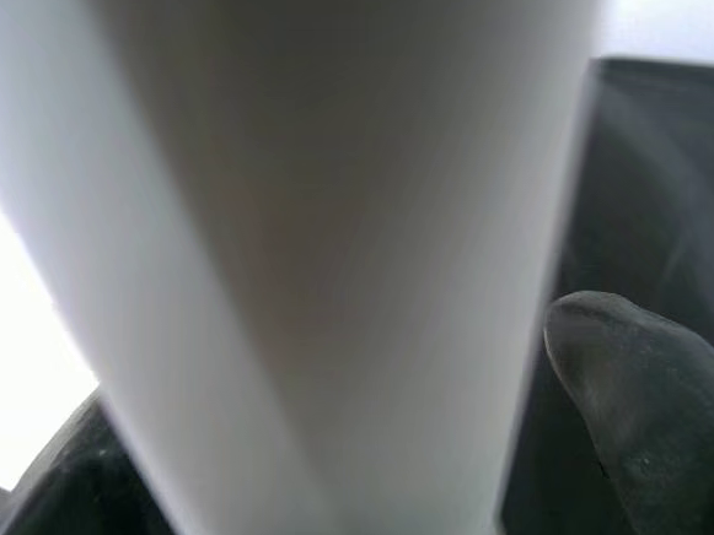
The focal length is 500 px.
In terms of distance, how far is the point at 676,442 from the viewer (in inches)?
2.64

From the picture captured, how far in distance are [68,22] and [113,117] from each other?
20 millimetres

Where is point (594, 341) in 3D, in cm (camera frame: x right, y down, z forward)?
(3.7, 1.1, 7.6)

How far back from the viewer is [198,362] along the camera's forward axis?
0.11 m

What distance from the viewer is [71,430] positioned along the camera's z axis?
3.01 inches

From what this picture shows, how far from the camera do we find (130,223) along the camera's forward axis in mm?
86

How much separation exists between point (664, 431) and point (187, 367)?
8.5cm

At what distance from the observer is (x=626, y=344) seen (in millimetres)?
79

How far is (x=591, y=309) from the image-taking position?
0.268 feet

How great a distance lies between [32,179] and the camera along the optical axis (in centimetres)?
12.8

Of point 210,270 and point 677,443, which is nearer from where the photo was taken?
point 677,443

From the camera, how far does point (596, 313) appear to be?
79mm

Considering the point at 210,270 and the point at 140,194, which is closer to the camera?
the point at 140,194

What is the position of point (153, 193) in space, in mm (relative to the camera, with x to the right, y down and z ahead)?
(-36, -13, 88)

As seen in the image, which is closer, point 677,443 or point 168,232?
point 677,443

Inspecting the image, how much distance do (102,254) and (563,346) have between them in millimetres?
94

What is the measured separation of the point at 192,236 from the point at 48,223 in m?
0.04

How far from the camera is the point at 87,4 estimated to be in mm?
91

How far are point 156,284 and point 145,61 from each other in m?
0.04

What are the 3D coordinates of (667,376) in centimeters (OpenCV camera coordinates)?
(4.5, 1.6, 7.2)
